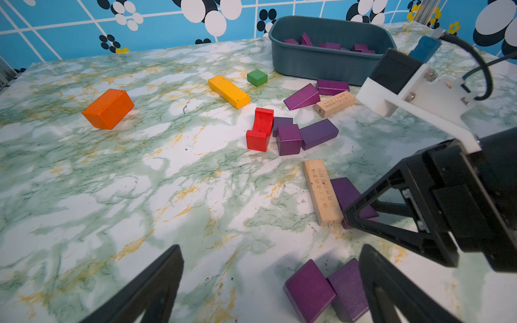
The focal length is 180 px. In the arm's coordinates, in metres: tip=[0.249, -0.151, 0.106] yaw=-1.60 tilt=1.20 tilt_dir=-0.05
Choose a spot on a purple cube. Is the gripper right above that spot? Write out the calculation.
Purple cube: pixel (311, 294)
Where the gripper would land: (263, 285)
Offset right in the image: about 0.037 m
Offset up in the image: about -0.009 m
Image right, in the arm's axes = (cos(yaw), sin(yaw)) = (cos(-1.60), sin(-1.60)) = (-0.029, -1.000)
Image up, in the arm's axes = (-sin(yaw), cos(yaw)) = (1.000, -0.029)
Move = offset right * image right + offset up * image up = 0.037 * (-0.029, -1.000) + (-0.009) * (1.000, -0.029) = (-0.010, -0.037) m
New position = tip + move = (0.249, -0.151) + (-0.010, -0.037) = (0.239, -0.188) m
Length of the move = sqrt((-0.010)^2 + (-0.037)^2) = 0.038 m
Lined up (within 0.02 m)? 0.038 >= 0.02, so no
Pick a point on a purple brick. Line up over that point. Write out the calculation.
Purple brick: pixel (318, 132)
Where the gripper would land: (263, 285)
Offset right in the image: about 0.080 m
Offset up in the image: about 0.174 m
Image right, in the arm's axes = (cos(yaw), sin(yaw)) = (cos(-1.60), sin(-1.60)) = (-0.029, -1.000)
Image up, in the arm's axes = (-sin(yaw), cos(yaw)) = (1.000, -0.029)
Move = offset right * image right + offset up * image up = 0.080 * (-0.029, -1.000) + 0.174 * (1.000, -0.029) = (0.172, -0.085) m
New position = tip + move = (0.249, -0.151) + (0.172, -0.085) = (0.421, -0.236) m
Length of the move = sqrt(0.172^2 + (-0.085)^2) = 0.192 m
Lined up to begin with (within 0.02 m)? 0.192 >= 0.02, so no
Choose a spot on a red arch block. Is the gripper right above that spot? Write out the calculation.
Red arch block: pixel (257, 136)
Where the gripper would land: (263, 285)
Offset right in the image: about -0.009 m
Offset up in the image: about 0.151 m
Image right, in the arm's axes = (cos(yaw), sin(yaw)) = (cos(-1.60), sin(-1.60)) = (-0.029, -1.000)
Image up, in the arm's axes = (-sin(yaw), cos(yaw)) = (1.000, -0.029)
Move = offset right * image right + offset up * image up = -0.009 * (-0.029, -1.000) + 0.151 * (1.000, -0.029) = (0.151, 0.005) m
New position = tip + move = (0.249, -0.151) + (0.151, 0.005) = (0.400, -0.146) m
Length of the move = sqrt(0.151^2 + 0.005^2) = 0.151 m
Lined up (within 0.02 m)? 0.151 >= 0.02, so no
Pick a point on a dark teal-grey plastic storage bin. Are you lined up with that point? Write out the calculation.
Dark teal-grey plastic storage bin: pixel (300, 61)
Where the gripper would land: (263, 285)
Offset right in the image: about 0.068 m
Offset up in the image: about 0.332 m
Image right, in the arm's axes = (cos(yaw), sin(yaw)) = (cos(-1.60), sin(-1.60)) = (-0.029, -1.000)
Image up, in the arm's axes = (-sin(yaw), cos(yaw)) = (1.000, -0.029)
Move = offset right * image right + offset up * image up = 0.068 * (-0.029, -1.000) + 0.332 * (1.000, -0.029) = (0.330, -0.078) m
New position = tip + move = (0.249, -0.151) + (0.330, -0.078) = (0.579, -0.229) m
Length of the move = sqrt(0.330^2 + (-0.078)^2) = 0.339 m
Lined up (within 0.02 m)? 0.339 >= 0.02, so no
